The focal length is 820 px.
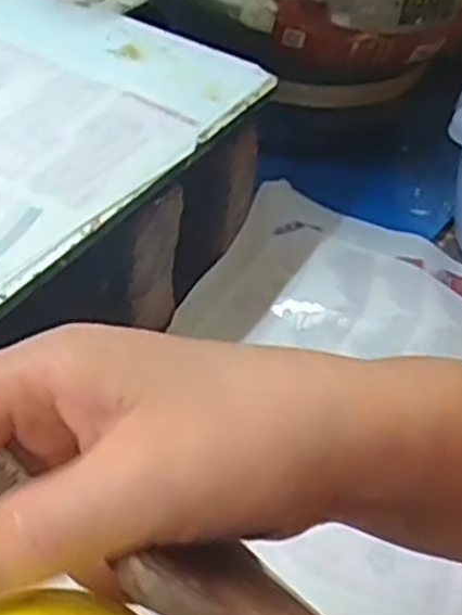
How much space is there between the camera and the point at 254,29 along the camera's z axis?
23.47 inches

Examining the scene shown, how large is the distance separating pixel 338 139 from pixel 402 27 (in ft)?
0.473

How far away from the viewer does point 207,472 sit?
0.195 meters

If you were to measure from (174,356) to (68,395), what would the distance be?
0.095 ft

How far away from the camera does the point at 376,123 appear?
28.51 inches

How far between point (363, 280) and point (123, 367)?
42.9 cm

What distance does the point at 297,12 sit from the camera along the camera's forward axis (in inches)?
22.59

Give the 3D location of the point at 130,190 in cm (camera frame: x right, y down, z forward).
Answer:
(-5.5, -6.4, 45.3)

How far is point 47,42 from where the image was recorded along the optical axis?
0.571 metres

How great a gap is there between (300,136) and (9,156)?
30.1 centimetres

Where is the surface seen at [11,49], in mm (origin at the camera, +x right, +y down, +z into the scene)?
(-148, -174, 564)

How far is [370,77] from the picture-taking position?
0.662m

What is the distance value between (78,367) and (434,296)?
44.2 centimetres

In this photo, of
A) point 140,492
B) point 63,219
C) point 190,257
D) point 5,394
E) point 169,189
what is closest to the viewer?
point 140,492

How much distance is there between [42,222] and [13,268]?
3.6 cm

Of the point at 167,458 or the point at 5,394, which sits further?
the point at 5,394

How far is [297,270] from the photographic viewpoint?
63.2 cm

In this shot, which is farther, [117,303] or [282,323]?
[282,323]

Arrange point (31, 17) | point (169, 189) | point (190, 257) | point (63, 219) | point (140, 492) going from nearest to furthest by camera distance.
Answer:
1. point (140, 492)
2. point (63, 219)
3. point (169, 189)
4. point (190, 257)
5. point (31, 17)

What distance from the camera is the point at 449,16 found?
580 millimetres

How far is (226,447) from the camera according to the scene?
0.648 ft

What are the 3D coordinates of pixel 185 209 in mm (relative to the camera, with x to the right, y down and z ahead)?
(-28, -61, 511)

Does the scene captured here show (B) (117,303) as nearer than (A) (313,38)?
Yes
